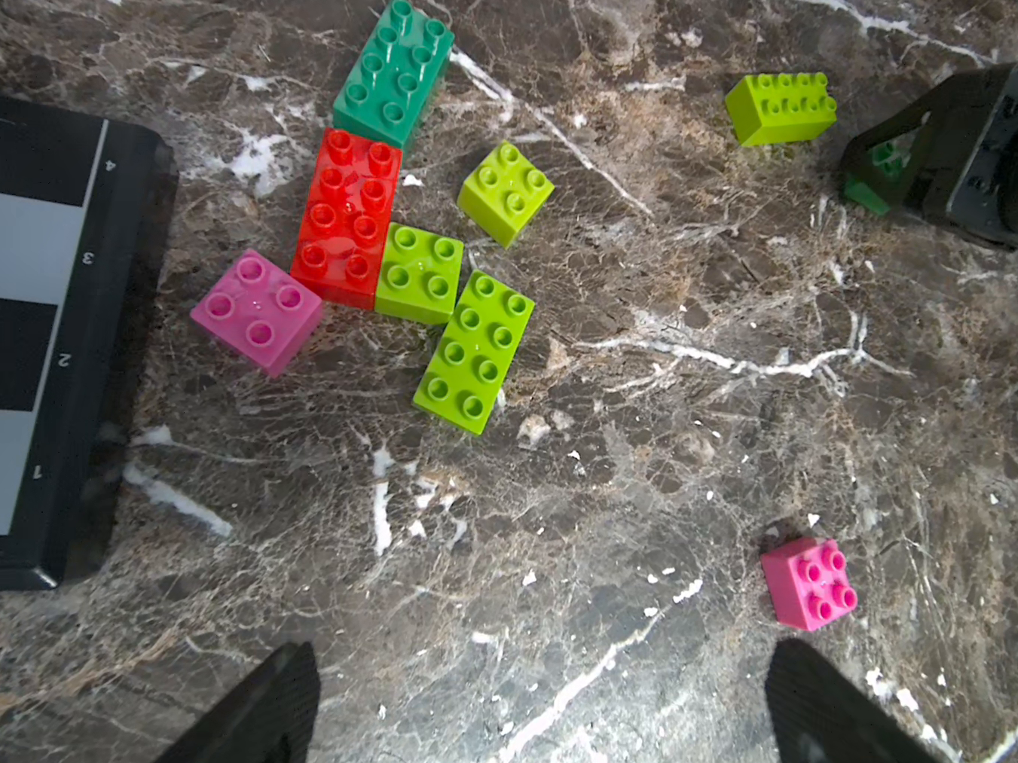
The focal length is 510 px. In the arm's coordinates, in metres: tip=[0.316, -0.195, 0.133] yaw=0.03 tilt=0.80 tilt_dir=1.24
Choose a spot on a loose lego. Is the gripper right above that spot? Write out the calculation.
Loose lego: at (343, 211)
Where the gripper would land: (434, 590)
Offset right in the image ~ -0.047 m
Offset up in the image ~ 0.138 m
Image right, in the arm's axes = (cos(yaw), sin(yaw)) = (cos(0.03), sin(0.03)) = (1.000, 0.030)
Image up, in the arm's axes = (-sin(yaw), cos(yaw)) = (-0.030, 1.000)
Move = offset right * image right + offset up * image up = -0.047 * (1.000, 0.030) + 0.138 * (-0.030, 1.000) = (-0.051, 0.137) m
Goal = tip + move = (0.316, -0.195) + (-0.051, 0.137) = (0.265, -0.058) m
Length of the move = sqrt((-0.051)**2 + 0.137**2) = 0.146 m
Lined up (within 0.02 m)? 0.146 >= 0.02, so no
